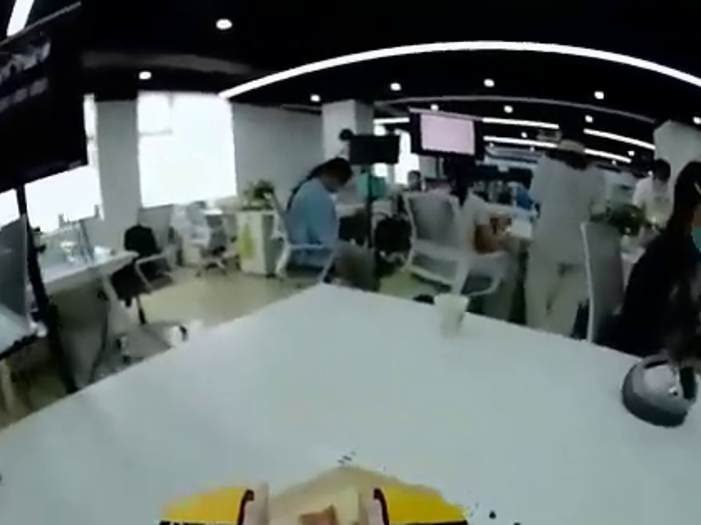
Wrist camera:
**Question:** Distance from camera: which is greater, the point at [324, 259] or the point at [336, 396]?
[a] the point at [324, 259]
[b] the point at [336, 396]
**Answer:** [a]

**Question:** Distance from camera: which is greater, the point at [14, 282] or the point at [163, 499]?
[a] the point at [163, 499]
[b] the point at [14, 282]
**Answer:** [b]

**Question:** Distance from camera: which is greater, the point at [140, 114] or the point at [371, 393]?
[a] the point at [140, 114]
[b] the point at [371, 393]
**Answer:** [a]

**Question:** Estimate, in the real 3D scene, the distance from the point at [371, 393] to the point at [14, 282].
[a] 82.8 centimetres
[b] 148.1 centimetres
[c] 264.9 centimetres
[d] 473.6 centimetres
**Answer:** [a]

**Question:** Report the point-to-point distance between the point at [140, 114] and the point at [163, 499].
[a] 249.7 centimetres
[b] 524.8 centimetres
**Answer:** [b]

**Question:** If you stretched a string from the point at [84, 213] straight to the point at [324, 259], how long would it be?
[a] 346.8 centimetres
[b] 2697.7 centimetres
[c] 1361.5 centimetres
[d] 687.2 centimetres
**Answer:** [a]

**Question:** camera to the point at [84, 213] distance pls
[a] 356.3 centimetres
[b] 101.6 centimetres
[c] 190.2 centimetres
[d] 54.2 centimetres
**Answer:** [a]

